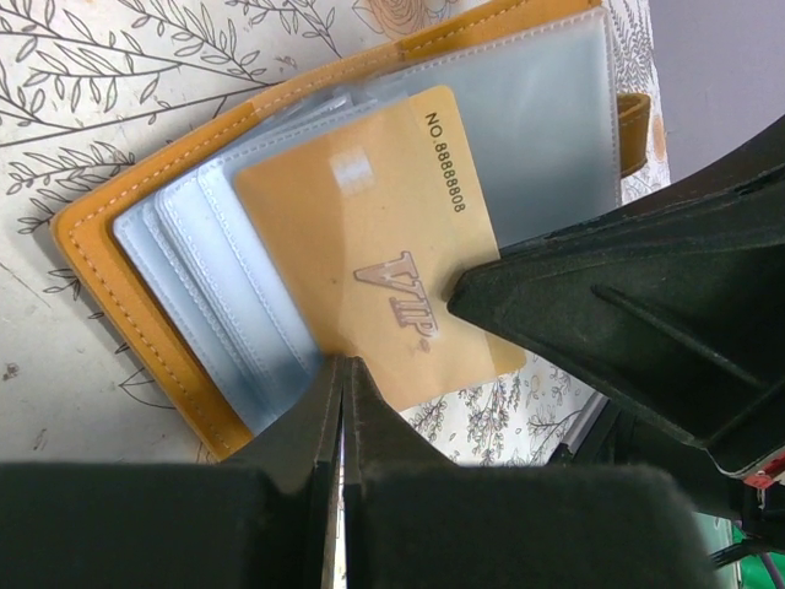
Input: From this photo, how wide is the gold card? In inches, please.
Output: About 2.1 inches
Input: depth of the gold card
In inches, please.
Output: About 5.0 inches
